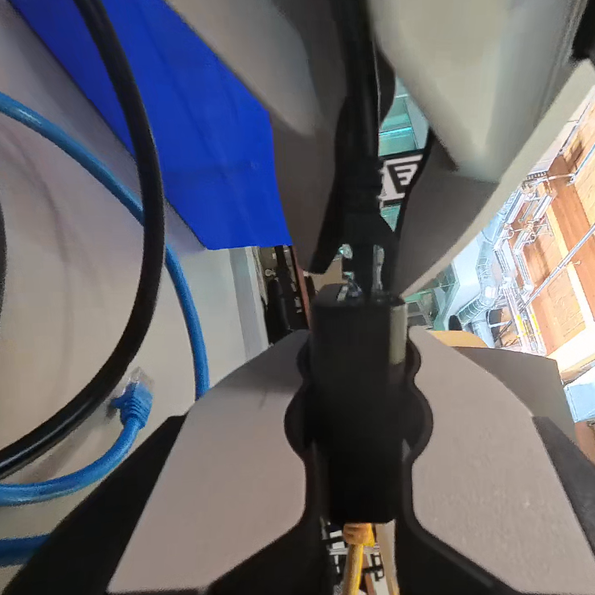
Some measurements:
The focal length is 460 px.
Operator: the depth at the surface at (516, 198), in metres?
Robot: Close to 4.553 metres.
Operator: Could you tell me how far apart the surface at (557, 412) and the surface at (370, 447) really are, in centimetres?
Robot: Estimated: 68.9 centimetres.
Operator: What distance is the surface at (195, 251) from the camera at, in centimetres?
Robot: Roughly 44.4 centimetres.
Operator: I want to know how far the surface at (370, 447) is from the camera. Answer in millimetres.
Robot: Somewhere near 98 millimetres.
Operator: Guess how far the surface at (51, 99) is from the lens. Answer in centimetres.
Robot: About 25.3 centimetres from the camera.
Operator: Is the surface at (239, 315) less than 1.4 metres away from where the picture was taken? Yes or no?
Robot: yes
